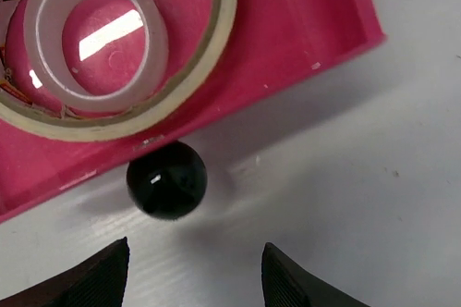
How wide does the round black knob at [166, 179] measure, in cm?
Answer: Around 2.9 cm.
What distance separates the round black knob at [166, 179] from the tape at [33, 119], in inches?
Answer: Around 2.2 in.
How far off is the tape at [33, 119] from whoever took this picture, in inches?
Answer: Around 5.4 in.
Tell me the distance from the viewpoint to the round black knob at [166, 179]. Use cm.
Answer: Around 13.0 cm.
